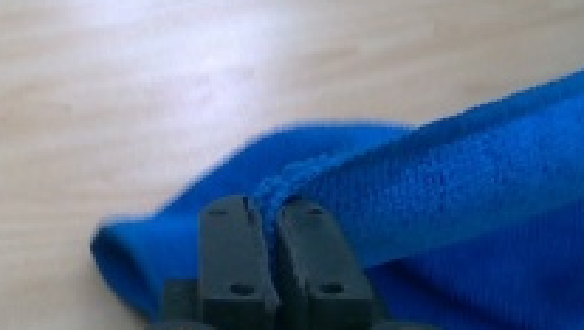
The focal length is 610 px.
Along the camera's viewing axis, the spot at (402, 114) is 32.8 cm out.
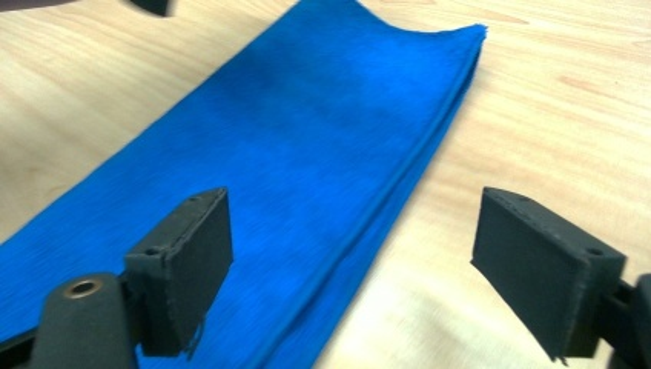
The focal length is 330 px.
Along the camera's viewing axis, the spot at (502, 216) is 8.4 cm out.
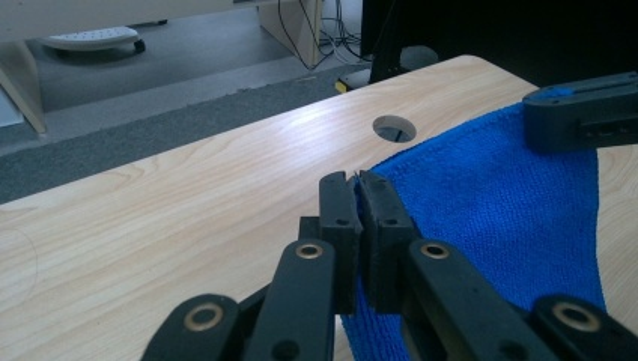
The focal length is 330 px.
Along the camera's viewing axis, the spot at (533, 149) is 14.5 cm out.
